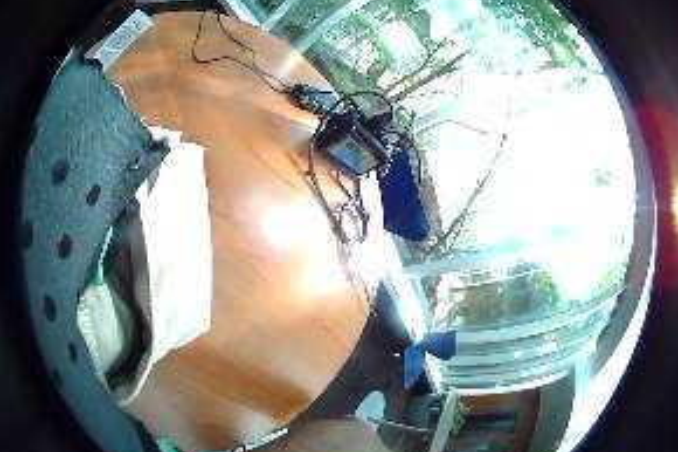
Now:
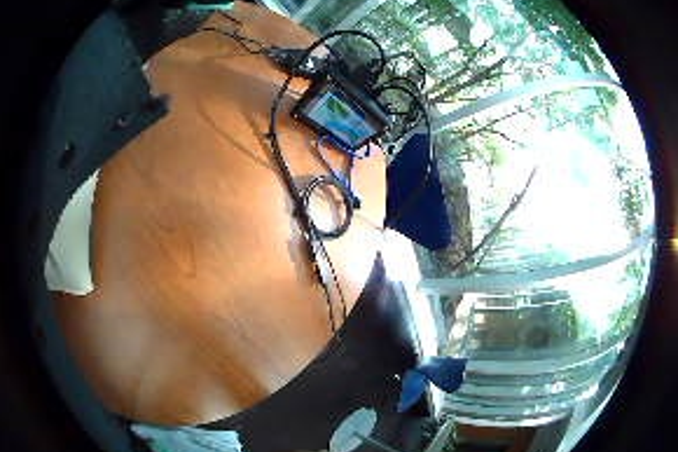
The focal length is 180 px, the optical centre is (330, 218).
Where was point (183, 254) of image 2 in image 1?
[277, 278]
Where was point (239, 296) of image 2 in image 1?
[317, 298]
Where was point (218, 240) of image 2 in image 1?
[297, 261]
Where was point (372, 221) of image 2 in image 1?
[377, 227]
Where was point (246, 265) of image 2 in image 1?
[317, 275]
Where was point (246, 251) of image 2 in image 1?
[315, 265]
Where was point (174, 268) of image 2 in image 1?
[273, 290]
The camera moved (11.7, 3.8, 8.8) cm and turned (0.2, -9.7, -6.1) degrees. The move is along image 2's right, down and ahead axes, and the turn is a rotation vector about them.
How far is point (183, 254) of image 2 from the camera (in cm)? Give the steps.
In image 1: (277, 278)
Lens distortion: too large to triangulate
Depth ≈ 15.7 cm
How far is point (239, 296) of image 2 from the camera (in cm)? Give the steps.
In image 1: (317, 298)
Lens distortion: too large to triangulate
Depth ≈ 18.5 cm
